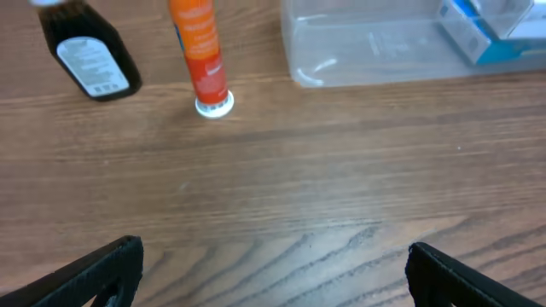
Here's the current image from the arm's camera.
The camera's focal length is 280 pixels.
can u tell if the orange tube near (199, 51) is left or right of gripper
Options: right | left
left
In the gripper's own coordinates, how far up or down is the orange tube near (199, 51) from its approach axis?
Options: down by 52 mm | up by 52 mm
up by 52 mm
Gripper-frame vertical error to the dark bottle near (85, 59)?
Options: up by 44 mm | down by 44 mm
up by 44 mm
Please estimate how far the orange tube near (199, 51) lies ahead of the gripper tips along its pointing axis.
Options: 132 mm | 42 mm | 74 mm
132 mm
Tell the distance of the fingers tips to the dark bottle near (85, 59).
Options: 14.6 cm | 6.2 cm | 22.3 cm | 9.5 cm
22.3 cm
